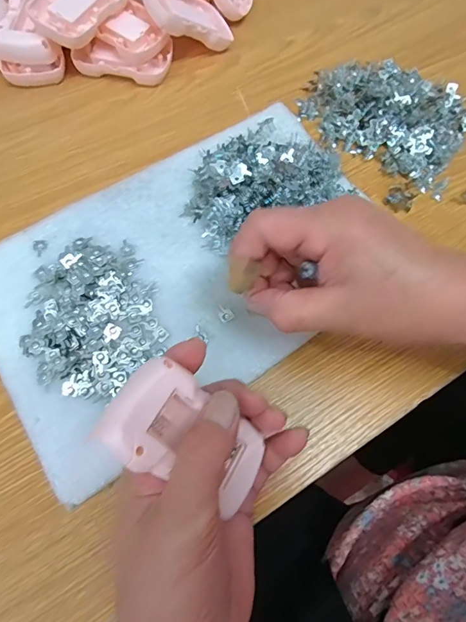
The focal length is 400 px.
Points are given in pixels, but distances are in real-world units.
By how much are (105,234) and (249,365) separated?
146mm

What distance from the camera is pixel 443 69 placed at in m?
0.425

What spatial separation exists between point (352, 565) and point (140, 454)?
0.756ft

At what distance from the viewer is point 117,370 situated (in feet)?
0.879

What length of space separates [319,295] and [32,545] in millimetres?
220

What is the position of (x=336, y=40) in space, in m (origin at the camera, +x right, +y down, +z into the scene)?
(0.111, -0.292, 0.423)

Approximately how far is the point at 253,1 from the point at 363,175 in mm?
243

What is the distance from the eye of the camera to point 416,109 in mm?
363

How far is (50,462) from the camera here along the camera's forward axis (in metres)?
0.247

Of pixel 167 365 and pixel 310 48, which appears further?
pixel 310 48

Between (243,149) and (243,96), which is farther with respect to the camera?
(243,96)

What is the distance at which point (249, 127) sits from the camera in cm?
34.5

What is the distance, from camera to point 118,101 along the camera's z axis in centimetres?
35.7

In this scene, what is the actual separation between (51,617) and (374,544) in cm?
22.6

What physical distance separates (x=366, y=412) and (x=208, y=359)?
0.115 meters

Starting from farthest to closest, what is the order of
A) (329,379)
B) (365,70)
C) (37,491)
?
1. (365,70)
2. (329,379)
3. (37,491)

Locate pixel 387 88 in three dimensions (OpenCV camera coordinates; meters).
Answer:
(0.145, -0.209, 0.372)

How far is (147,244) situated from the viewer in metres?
0.302

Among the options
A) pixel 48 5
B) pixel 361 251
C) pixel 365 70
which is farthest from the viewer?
pixel 365 70

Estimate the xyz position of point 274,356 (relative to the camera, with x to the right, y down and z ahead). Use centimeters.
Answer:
(2.9, 3.1, 28.3)

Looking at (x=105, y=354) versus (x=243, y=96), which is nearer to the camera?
(x=105, y=354)

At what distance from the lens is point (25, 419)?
255mm

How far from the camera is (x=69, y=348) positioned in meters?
0.267
